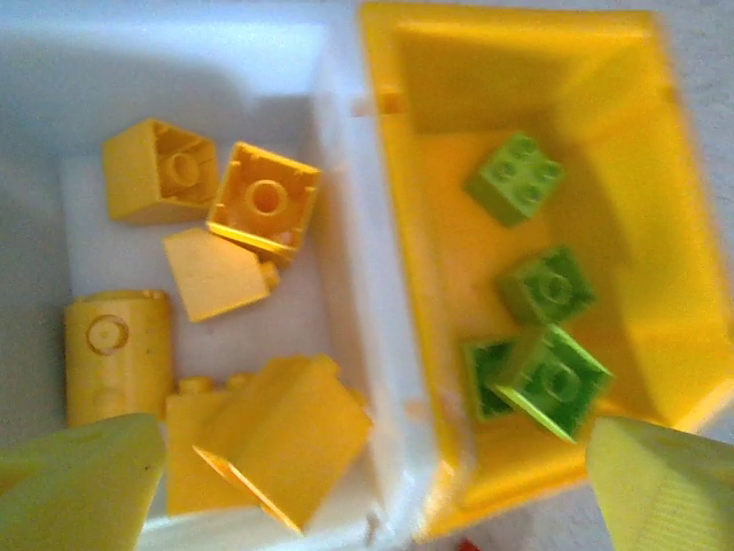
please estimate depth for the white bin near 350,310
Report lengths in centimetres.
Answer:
14.5 centimetres
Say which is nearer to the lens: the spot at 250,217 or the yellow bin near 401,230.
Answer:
the yellow bin near 401,230
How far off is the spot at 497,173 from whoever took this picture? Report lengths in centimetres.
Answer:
20.2 centimetres
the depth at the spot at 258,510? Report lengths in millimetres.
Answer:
153 millimetres
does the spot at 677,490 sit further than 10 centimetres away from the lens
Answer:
no
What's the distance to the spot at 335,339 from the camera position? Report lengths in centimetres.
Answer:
17.8 centimetres
